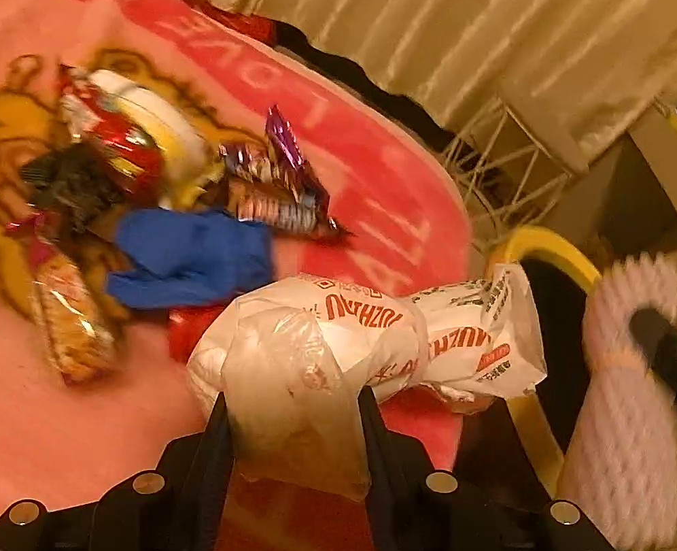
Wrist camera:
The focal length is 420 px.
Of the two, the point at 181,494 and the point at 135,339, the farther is the point at 135,339.
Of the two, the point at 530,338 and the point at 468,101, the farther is the point at 468,101.
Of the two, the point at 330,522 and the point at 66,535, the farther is the point at 330,522.
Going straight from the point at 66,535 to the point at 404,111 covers 154.9 centimetres.
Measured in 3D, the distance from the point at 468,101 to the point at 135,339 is 136.3 centimetres.
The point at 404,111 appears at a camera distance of 143.2 centimetres.
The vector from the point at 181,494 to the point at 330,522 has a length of 10.3 centimetres.
